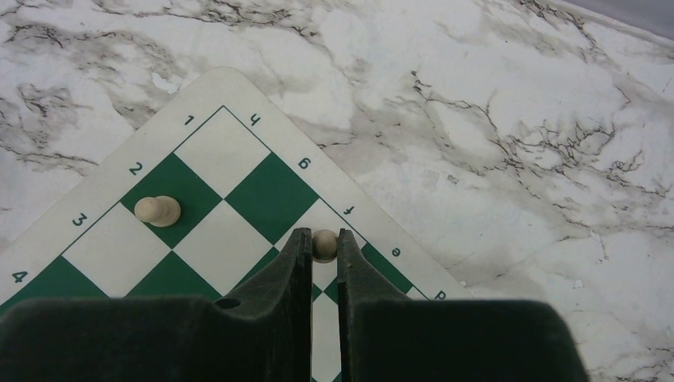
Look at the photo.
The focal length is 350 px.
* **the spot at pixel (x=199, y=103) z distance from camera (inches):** 7.5
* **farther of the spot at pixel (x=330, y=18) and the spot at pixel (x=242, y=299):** spot at pixel (x=330, y=18)
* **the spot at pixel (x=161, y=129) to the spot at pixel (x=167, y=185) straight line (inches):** 1.2
